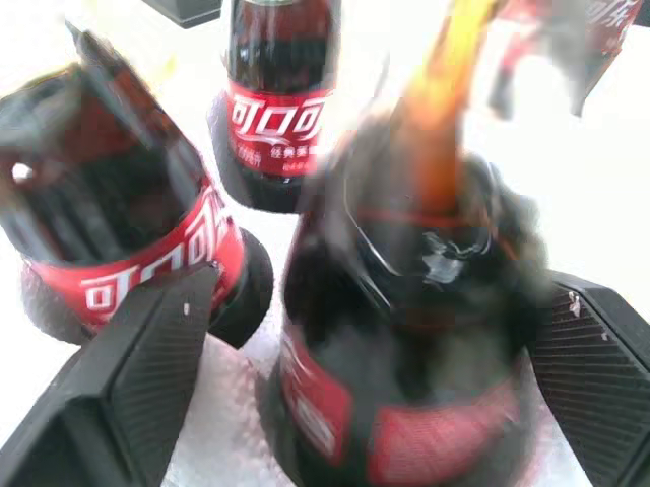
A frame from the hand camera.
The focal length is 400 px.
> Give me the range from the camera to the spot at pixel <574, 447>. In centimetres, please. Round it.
7cm
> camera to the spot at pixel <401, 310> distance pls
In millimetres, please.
63mm
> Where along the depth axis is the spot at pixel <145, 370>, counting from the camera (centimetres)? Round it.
6cm
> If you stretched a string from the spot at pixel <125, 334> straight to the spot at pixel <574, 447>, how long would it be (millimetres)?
82mm
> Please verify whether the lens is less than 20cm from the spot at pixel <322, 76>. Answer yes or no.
yes
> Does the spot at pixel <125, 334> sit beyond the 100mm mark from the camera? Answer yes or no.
no
